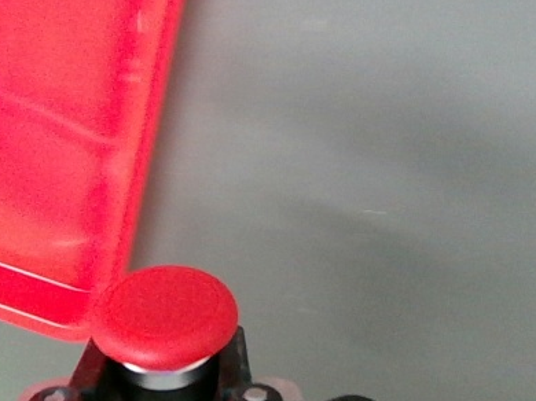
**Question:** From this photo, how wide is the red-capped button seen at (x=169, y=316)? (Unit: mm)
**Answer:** 36 millimeters.

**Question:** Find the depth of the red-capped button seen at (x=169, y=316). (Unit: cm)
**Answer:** 13.3 centimeters.

